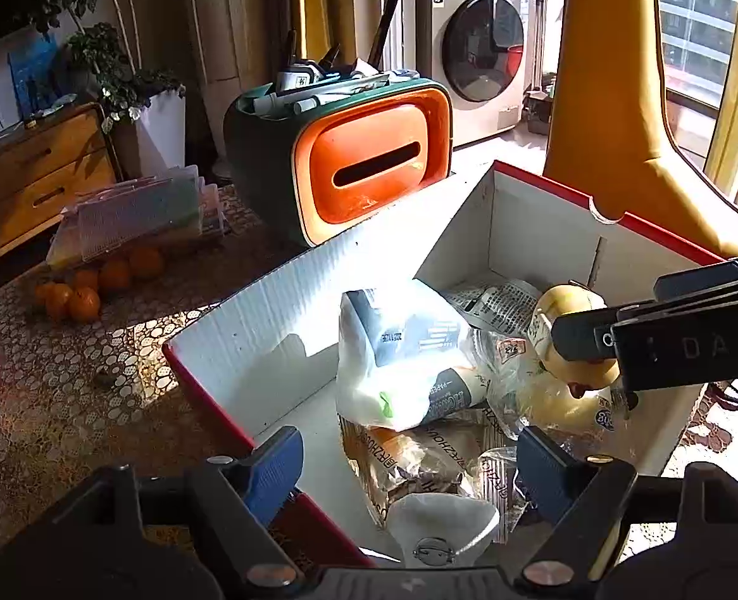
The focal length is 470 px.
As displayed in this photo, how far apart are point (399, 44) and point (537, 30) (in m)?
0.86

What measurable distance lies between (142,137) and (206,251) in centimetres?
120.4

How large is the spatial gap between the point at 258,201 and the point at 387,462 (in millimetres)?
293

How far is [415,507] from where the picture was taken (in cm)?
20.9

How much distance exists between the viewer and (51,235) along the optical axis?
1365 mm

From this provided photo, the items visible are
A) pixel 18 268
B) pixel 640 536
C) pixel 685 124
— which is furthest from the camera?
pixel 685 124

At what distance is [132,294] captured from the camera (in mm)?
437

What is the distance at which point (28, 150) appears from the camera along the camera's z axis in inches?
46.11

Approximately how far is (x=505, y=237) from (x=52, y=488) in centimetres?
41.1

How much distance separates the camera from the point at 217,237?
1.601 feet

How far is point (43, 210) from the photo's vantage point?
1.30m

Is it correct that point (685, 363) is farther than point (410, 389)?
No

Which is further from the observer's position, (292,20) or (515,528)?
(292,20)

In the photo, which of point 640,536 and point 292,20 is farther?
point 292,20

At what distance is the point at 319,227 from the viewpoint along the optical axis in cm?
40.9

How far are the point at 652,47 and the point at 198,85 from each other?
155.5cm

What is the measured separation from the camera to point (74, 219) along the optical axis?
475mm

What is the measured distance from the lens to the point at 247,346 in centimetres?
26.5

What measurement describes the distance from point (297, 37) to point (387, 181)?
47.12 inches

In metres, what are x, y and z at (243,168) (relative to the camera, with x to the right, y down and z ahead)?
(-0.121, -0.125, 0.430)

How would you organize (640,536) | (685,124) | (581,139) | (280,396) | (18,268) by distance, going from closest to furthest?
(640,536)
(280,396)
(581,139)
(18,268)
(685,124)

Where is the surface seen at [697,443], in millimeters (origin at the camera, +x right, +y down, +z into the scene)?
(227, 99, 261)

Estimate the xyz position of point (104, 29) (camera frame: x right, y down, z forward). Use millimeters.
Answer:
(-935, -935, 1256)
